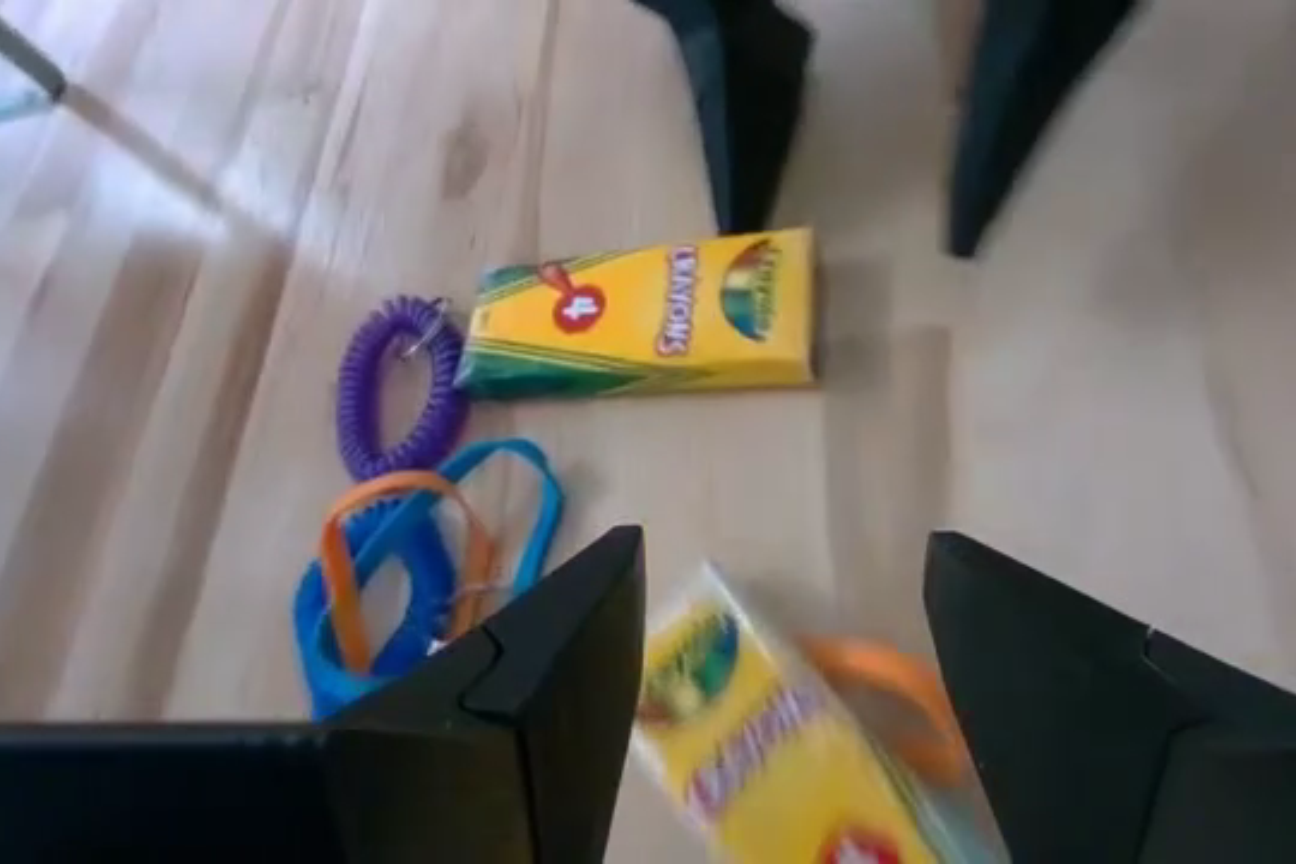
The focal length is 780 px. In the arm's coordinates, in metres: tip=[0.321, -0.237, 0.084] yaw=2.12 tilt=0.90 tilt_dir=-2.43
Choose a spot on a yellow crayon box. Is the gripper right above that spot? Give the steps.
Yellow crayon box: pixel (682, 315)
Spot straight below the gripper: (814, 664)
Gap right in the image ≈ -0.028 m
Gap up in the image ≈ 0.087 m
Image right, in the arm's axes = (cos(yaw), sin(yaw)) = (cos(2.12), sin(2.12)) = (-0.522, 0.853)
Image up, in the arm's axes = (-sin(yaw), cos(yaw)) = (-0.853, -0.522)
Move = gap right × image right + gap up × image up = -0.028 × (-0.522, 0.853) + 0.087 × (-0.853, -0.522) = (-0.060, -0.069) m
Target = tip + move = (0.321, -0.237) + (-0.060, -0.069) = (0.261, -0.306) m
Distance to move = √((-0.060)² + (-0.069)²) = 0.091 m
Lined up (within 0.02 m)? 0.091 ≥ 0.02, so no
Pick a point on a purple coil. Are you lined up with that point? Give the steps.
Purple coil: pixel (409, 315)
Spot straight below the gripper: (814, 664)
Gap right in the image ≈ -0.114 m
Gap up in the image ≈ 0.110 m
Image right, in the arm's axes = (cos(yaw), sin(yaw)) = (cos(2.12), sin(2.12)) = (-0.522, 0.853)
Image up, in the arm's axes = (-sin(yaw), cos(yaw)) = (-0.853, -0.522)
Move = gap right × image right + gap up × image up = -0.114 × (-0.522, 0.853) + 0.110 × (-0.853, -0.522) = (-0.034, -0.155) m
Target = tip + move = (0.321, -0.237) + (-0.034, -0.155) = (0.287, -0.392) m
Distance to move = √((-0.034)² + (-0.155)²) = 0.159 m
Lined up (within 0.02 m)? 0.159 ≥ 0.02, so no
